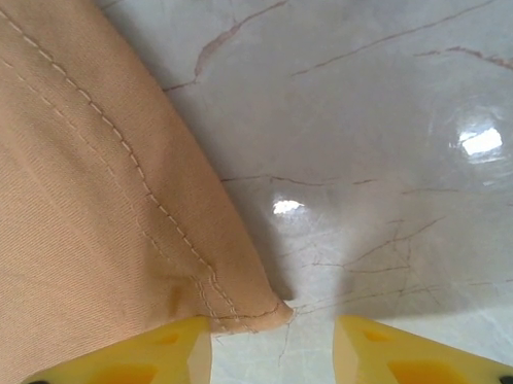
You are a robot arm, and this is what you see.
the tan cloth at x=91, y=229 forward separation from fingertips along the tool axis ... 0.006 metres.
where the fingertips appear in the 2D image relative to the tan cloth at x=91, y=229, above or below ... Below.
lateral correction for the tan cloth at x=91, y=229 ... Left.
